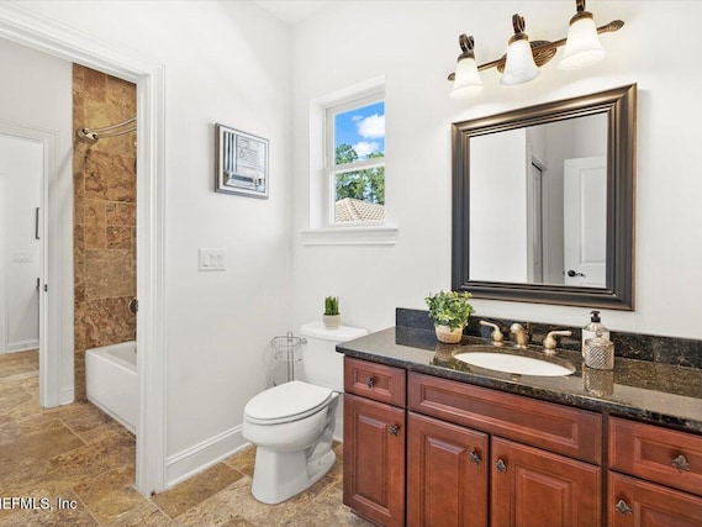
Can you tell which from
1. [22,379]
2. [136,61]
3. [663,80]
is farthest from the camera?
[22,379]

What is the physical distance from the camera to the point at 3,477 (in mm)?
1951

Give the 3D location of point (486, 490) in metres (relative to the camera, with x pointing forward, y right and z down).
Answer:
(1.32, 0.46, 0.77)

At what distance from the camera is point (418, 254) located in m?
2.10

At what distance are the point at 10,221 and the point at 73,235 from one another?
245 centimetres

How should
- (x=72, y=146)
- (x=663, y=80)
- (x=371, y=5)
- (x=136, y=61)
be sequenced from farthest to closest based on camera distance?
(x=72, y=146), (x=371, y=5), (x=136, y=61), (x=663, y=80)

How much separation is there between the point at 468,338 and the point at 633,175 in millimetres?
950

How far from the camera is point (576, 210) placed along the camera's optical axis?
1.67 m

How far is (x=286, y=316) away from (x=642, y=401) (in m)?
2.00

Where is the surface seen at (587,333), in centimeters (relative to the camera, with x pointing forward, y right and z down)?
(148, 89, 26)

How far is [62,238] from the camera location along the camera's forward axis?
2.87 meters

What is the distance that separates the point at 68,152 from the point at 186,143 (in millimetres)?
1614

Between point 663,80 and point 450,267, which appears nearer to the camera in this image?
point 663,80

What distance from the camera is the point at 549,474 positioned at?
1.21 metres

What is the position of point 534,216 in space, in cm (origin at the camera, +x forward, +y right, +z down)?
(178, 84, -21)

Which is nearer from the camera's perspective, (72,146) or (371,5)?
(371,5)

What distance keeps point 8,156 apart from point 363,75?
4595mm

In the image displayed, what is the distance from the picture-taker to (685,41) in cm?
146

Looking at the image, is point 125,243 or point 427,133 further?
point 125,243

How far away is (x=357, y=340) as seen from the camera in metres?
1.78

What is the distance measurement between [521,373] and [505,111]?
118 centimetres

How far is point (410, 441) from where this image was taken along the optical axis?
1.48 metres

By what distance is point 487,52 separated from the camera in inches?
73.6
